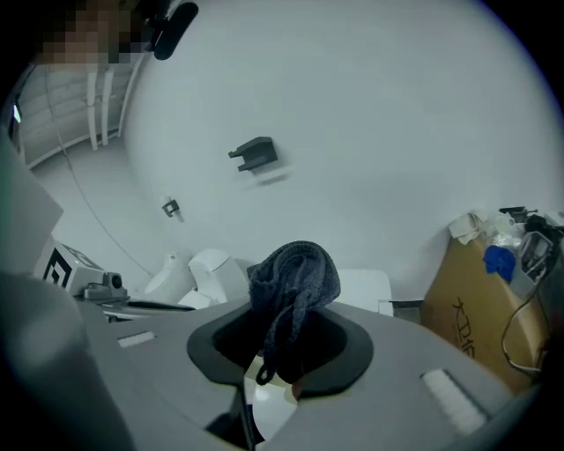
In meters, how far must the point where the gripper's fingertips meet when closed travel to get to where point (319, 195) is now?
0.515

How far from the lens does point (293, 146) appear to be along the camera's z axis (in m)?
0.486

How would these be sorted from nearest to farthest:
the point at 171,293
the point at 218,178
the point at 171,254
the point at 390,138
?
the point at 390,138 < the point at 218,178 < the point at 171,293 < the point at 171,254

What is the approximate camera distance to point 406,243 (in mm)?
477

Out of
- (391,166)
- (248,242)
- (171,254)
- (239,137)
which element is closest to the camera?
(391,166)

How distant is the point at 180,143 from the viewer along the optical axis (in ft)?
2.303

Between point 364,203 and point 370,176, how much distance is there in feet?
0.356

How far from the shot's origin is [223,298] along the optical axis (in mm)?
759

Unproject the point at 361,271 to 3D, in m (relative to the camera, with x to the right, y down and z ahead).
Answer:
(0.351, 0.187, 0.525)

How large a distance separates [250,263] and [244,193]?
23.09 inches

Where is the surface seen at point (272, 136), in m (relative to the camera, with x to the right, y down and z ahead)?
(-0.040, -0.392, 0.492)

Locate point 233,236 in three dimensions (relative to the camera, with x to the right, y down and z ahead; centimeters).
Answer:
(-35.6, 5.3, 95.1)

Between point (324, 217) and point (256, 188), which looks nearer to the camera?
point (324, 217)

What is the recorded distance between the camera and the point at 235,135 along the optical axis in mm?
546

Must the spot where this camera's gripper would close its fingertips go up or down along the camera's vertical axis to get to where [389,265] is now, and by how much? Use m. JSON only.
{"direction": "down", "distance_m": 0.134}

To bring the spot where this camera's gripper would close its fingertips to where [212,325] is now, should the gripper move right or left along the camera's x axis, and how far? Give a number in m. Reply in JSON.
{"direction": "left", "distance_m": 0.029}

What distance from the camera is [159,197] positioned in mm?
1213

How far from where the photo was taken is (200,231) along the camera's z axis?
1.131m

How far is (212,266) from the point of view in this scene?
2.441 feet

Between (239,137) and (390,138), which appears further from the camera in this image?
(239,137)

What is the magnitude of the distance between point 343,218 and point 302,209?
0.189 metres

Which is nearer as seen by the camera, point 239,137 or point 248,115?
point 248,115

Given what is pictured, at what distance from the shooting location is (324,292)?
3.22 inches

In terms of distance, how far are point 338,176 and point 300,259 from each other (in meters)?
0.492

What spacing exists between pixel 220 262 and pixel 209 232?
16.72 inches

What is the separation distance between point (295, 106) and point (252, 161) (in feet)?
0.905

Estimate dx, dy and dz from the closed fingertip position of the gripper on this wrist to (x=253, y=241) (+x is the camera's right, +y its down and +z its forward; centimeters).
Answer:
(-18.9, 3.1, 78.4)
